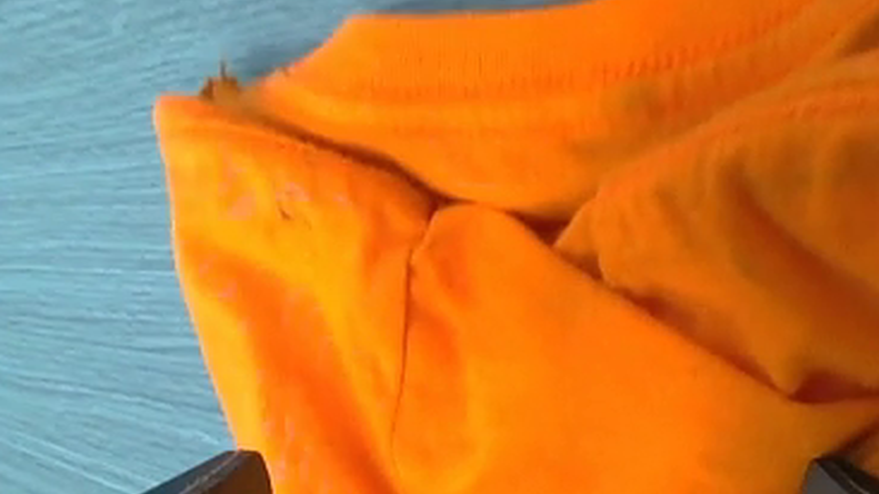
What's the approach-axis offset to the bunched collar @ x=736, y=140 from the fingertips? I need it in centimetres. 2.1 centimetres from the fingertips.
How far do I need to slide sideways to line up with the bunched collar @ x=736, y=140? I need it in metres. Should be 0.028 metres right.
